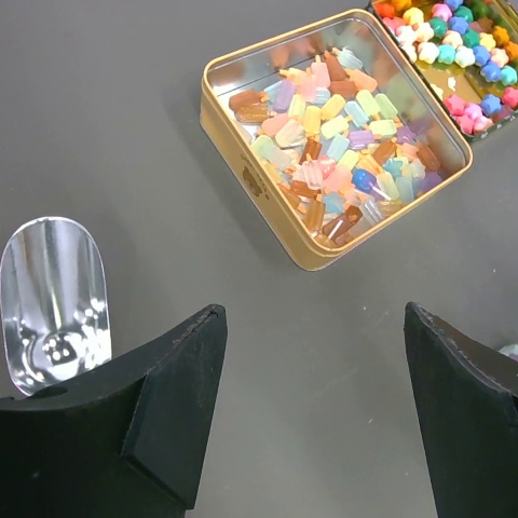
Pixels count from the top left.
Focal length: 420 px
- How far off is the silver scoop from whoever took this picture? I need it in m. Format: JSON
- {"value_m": 0.27}
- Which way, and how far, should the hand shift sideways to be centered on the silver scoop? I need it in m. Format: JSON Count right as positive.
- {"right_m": -0.17}
